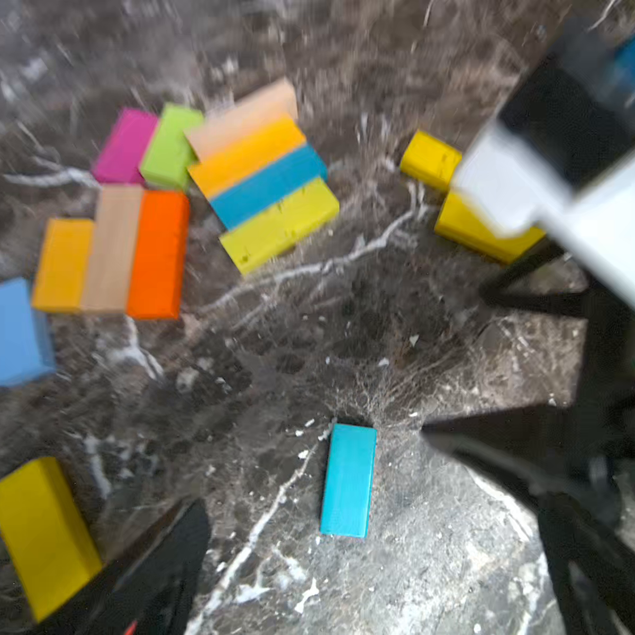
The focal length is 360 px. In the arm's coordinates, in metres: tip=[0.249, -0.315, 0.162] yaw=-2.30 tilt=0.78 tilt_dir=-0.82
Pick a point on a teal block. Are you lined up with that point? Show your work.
Teal block: pixel (347, 478)
Going straight down, the gripper lands at: (349, 462)
Gap right in the image ≈ 0.000 m
Gap up in the image ≈ -0.008 m
Image right, in the arm's axes = (cos(yaw), sin(yaw)) = (cos(-2.30), sin(-2.30)) = (-0.666, -0.746)
Image up, in the arm's axes = (-sin(yaw), cos(yaw)) = (0.746, -0.666)
Move = gap right × image right + gap up × image up = 0.000 × (-0.666, -0.746) + (-0.008) × (0.746, -0.666) = (-0.006, 0.005) m
New position = tip + move = (0.249, -0.315) + (-0.006, 0.005) = (0.243, -0.310) m
Length of the move = √((-0.006)² + 0.005²) = 0.008 m
Lined up (within 0.02 m)? 0.008 < 0.02, so yes
